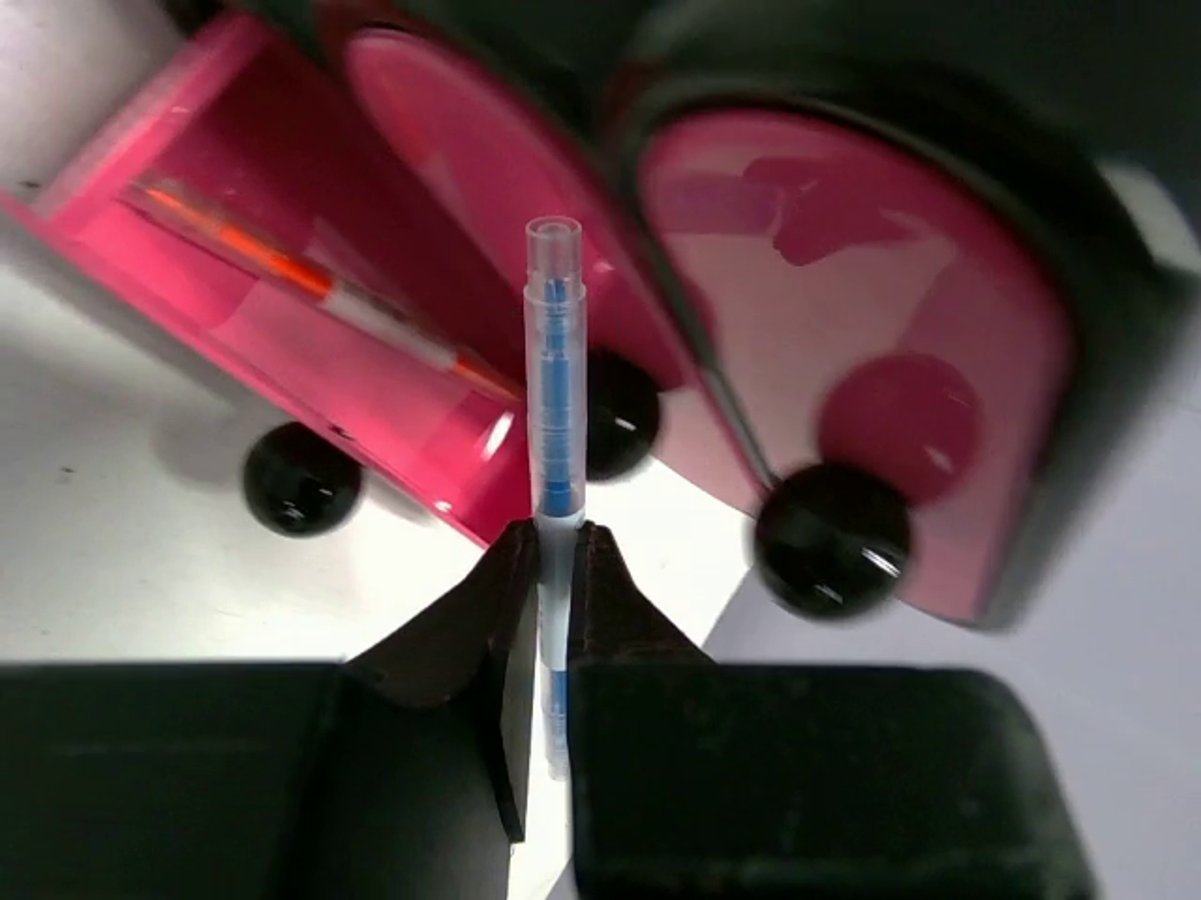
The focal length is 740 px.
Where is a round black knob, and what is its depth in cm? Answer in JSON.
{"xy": [832, 525], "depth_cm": 12.9}
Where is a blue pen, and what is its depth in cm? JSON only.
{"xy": [556, 319], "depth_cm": 11.6}
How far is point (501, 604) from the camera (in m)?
0.10
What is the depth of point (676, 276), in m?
0.11
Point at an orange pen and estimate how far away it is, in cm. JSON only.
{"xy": [194, 216], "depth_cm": 15.6}
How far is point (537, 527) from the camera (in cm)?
13.6
